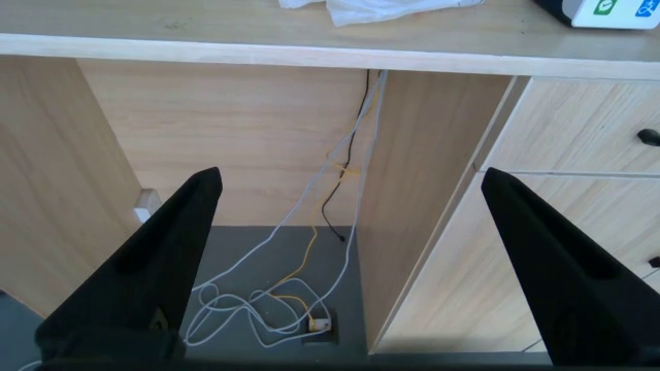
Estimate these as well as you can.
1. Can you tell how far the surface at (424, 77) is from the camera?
620 millimetres
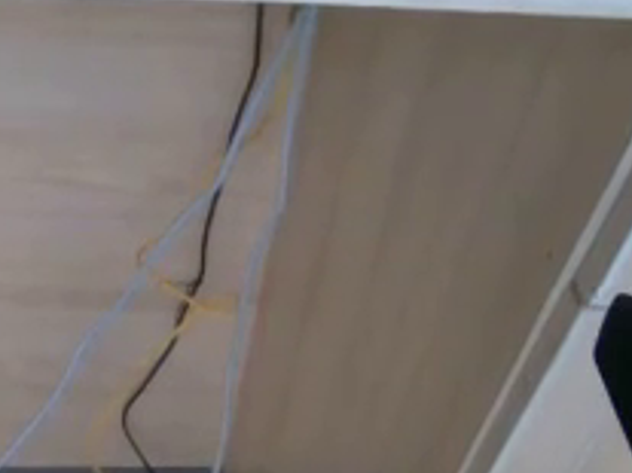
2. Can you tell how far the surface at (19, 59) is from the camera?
896 millimetres
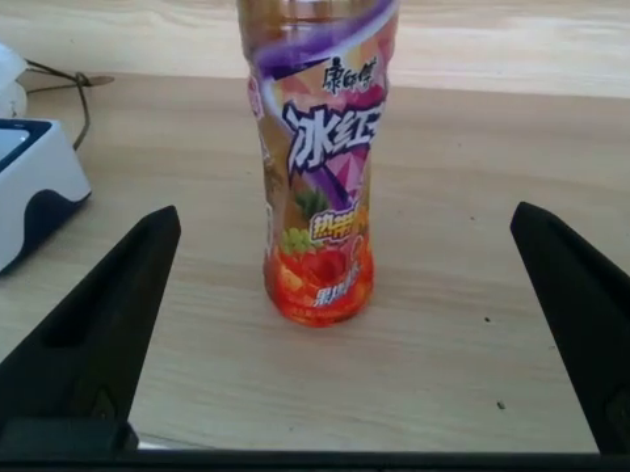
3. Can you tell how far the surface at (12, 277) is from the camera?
292 millimetres
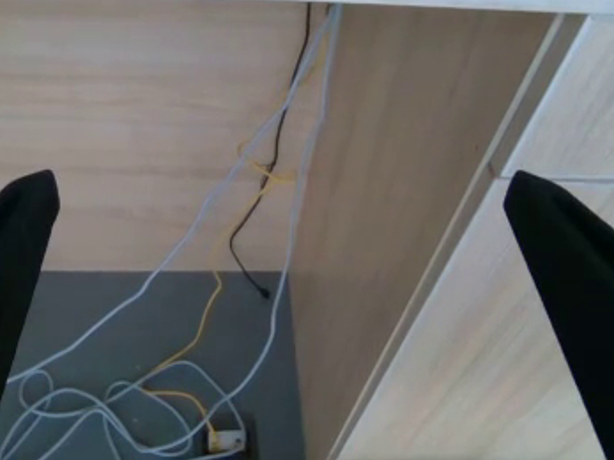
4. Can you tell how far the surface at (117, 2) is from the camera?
829 millimetres
